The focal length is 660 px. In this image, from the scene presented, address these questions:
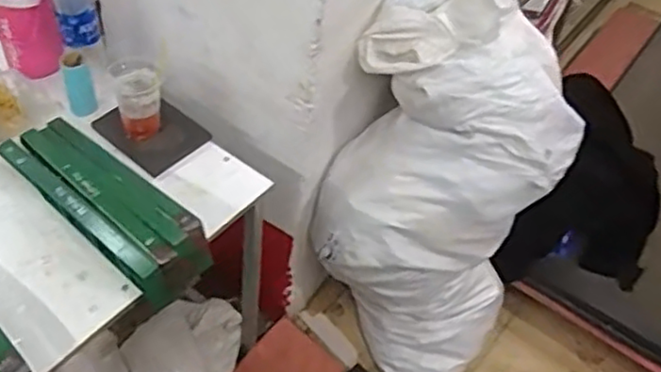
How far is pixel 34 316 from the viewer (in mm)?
1055

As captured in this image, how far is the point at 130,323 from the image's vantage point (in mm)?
1682

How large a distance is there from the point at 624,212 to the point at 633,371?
0.45 metres

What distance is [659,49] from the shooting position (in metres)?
2.60

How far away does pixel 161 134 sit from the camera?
1.31 metres

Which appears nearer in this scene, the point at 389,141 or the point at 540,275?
the point at 389,141

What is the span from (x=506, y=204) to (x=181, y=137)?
2.152 feet

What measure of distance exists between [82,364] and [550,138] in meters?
1.14

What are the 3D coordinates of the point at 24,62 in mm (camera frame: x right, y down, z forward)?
(-652, -261, 1324)

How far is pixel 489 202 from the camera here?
1.37 meters

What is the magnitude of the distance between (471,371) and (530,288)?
0.893 feet

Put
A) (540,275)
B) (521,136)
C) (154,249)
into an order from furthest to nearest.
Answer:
(540,275)
(521,136)
(154,249)

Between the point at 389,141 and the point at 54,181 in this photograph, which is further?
the point at 389,141

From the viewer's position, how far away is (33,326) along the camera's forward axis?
104.8 centimetres

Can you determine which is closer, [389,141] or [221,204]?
[221,204]

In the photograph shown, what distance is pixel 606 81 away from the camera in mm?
2486

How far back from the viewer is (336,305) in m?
1.97

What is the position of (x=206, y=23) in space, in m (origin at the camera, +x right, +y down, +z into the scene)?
(-0.257, -0.339, 1.337)

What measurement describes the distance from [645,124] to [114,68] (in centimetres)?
181.1

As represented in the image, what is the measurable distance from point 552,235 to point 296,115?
0.84 metres

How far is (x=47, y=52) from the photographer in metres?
1.32

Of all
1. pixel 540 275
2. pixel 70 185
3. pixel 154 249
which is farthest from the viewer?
pixel 540 275

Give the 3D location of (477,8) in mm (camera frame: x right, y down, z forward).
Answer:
(299, -369, 1404)
